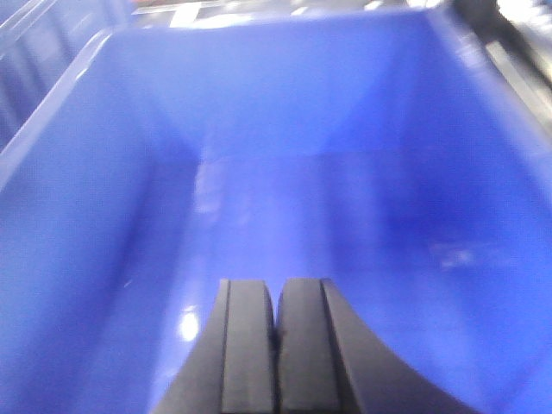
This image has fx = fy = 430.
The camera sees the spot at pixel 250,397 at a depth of 74 millimetres.
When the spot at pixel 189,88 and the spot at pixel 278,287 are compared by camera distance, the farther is the spot at pixel 189,88.
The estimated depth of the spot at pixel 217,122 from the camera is 505 millimetres.
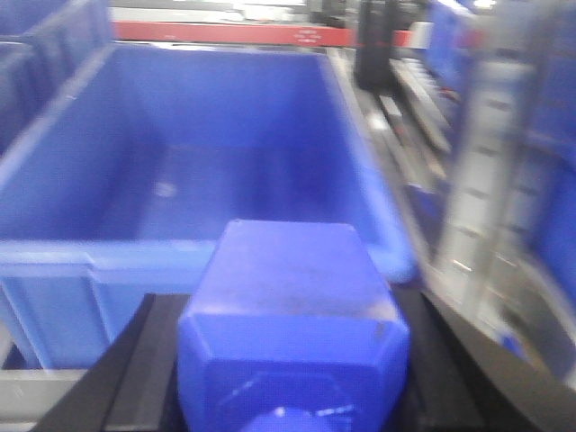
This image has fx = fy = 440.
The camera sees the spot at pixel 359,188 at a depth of 478 millimetres.
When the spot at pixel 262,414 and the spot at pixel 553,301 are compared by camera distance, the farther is the spot at pixel 553,301.
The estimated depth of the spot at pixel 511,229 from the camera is 535 millimetres.
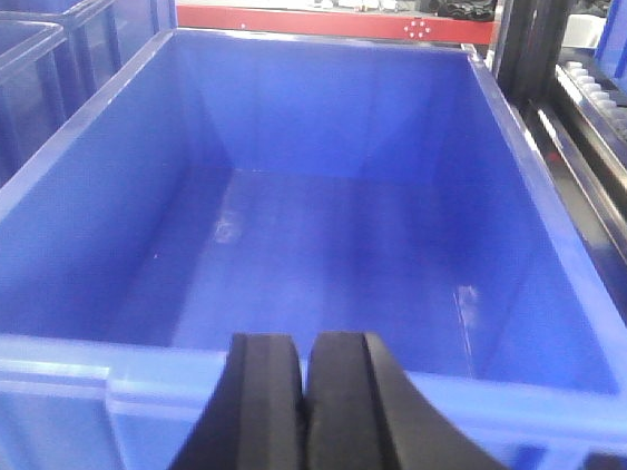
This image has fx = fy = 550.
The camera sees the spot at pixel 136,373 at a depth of 241 millimetres.
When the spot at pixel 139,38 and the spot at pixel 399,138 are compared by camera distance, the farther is the spot at pixel 139,38.
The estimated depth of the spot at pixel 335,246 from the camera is 579 millimetres.
